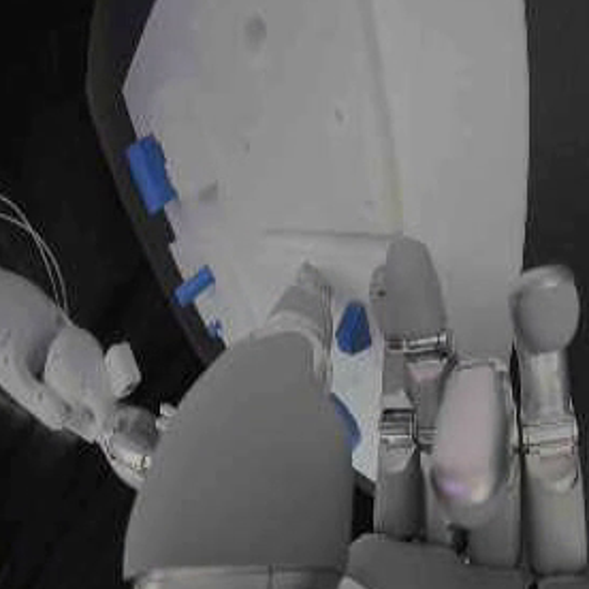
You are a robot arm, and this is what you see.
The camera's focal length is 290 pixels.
Find the depth of pixel column 310, row 94.
about 13.2 cm
Find the depth of pixel column 259, row 295.
about 25.4 cm
Find the depth of pixel column 427, row 103.
about 9.8 cm
Find the depth of pixel column 333, row 150.
about 13.9 cm
Find the depth of pixel column 536, row 182.
about 8.0 cm
Find the depth of pixel column 188, row 269.
about 36.7 cm
